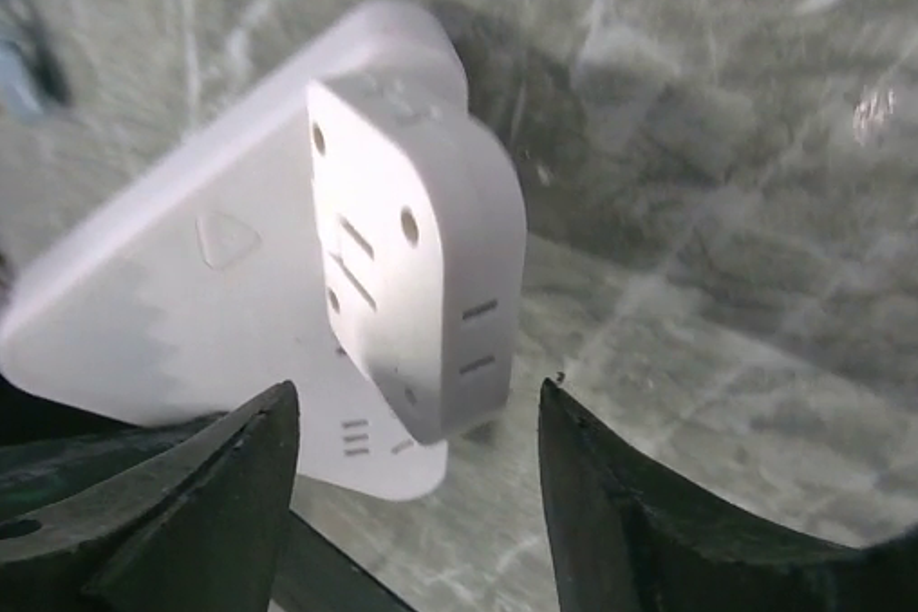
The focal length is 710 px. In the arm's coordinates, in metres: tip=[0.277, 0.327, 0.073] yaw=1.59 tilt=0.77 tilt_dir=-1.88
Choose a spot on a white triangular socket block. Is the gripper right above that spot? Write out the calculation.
White triangular socket block: at (176, 306)
Spot straight below the gripper: (414, 400)
Error right in the picture ≈ -0.061 m
Error up in the picture ≈ 0.004 m
Picture right, in the arm's axes = (cos(yaw), sin(yaw)) = (cos(1.59), sin(1.59)) = (-0.019, 1.000)
Picture up, in the arm's axes = (-sin(yaw), cos(yaw)) = (-1.000, -0.019)
Move = error right × picture right + error up × picture up = -0.061 × (-0.019, 1.000) + 0.004 × (-1.000, -0.019) = (-0.003, -0.061) m
Target = tip + move = (0.277, 0.327) + (-0.003, -0.061) = (0.274, 0.266) m
Length of the move = √((-0.003)² + (-0.061)²) = 0.061 m
Lined up (within 0.02 m)? 0.061 ≥ 0.02, so no
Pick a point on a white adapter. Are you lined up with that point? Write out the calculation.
White adapter: at (420, 212)
Spot straight below the gripper: (414, 400)
Error right in the picture ≈ 0.010 m
Error up in the picture ≈ 0.051 m
Picture right, in the arm's axes = (cos(yaw), sin(yaw)) = (cos(1.59), sin(1.59)) = (-0.019, 1.000)
Picture up, in the arm's axes = (-sin(yaw), cos(yaw)) = (-1.000, -0.019)
Move = error right × picture right + error up × picture up = 0.010 × (-0.019, 1.000) + 0.051 × (-1.000, -0.019) = (-0.051, 0.009) m
Target = tip + move = (0.277, 0.327) + (-0.051, 0.009) = (0.226, 0.336) m
Length of the move = √((-0.051)² + 0.009²) = 0.052 m
Lined up (within 0.02 m)? 0.052 ≥ 0.02, so no
